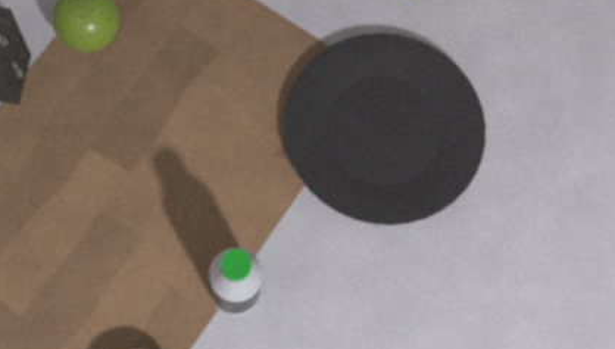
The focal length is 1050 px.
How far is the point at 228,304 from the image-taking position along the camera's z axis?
1.060 metres

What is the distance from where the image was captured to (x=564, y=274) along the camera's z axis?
3.812 ft

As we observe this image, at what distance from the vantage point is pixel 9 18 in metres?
1.088

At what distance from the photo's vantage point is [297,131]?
3.867 feet

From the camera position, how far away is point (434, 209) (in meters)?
1.160

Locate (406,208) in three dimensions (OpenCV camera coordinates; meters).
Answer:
(0.110, 0.038, 1.160)

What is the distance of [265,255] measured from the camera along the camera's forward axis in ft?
3.759

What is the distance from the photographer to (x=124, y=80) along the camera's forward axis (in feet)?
3.926

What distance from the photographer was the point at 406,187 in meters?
1.173

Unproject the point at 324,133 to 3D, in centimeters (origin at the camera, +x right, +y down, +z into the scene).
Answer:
(1.9, -4.7, 118.8)

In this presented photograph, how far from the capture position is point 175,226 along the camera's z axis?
1.149 meters
